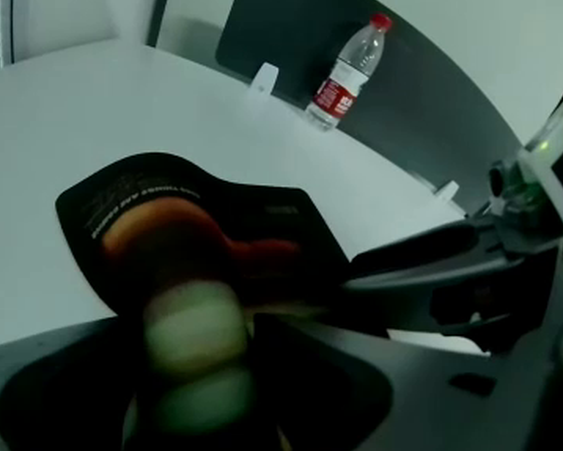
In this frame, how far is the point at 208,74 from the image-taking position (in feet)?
1.24

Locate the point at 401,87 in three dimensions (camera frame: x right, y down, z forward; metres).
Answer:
(0.255, -0.258, 0.435)

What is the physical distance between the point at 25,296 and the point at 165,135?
18.1 centimetres

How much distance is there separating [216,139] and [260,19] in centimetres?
28.9

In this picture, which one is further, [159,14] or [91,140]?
[159,14]

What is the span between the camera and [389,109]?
46.9cm

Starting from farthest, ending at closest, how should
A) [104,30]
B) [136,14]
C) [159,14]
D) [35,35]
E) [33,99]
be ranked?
[159,14] > [136,14] > [104,30] > [35,35] > [33,99]

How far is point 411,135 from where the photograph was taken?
1.689ft

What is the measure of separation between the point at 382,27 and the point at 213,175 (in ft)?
1.26

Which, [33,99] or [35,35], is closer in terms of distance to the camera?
[33,99]

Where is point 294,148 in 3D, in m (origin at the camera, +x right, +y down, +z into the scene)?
(0.021, -0.104, 0.324)

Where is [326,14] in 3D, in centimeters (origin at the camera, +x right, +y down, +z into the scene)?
(10.7, -35.4, 33.7)

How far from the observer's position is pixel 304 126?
409 mm

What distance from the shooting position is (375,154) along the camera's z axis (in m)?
0.53

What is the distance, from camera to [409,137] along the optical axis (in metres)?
0.52

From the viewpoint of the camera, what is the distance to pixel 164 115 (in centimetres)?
21.7

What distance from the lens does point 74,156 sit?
124mm

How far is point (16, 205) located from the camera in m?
0.08

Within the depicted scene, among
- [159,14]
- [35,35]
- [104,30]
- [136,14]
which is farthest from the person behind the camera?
[159,14]

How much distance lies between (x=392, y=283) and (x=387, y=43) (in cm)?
45.0

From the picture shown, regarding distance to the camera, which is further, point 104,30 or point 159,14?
point 159,14

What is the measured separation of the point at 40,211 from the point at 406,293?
0.690 ft

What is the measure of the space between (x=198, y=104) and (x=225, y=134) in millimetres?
72
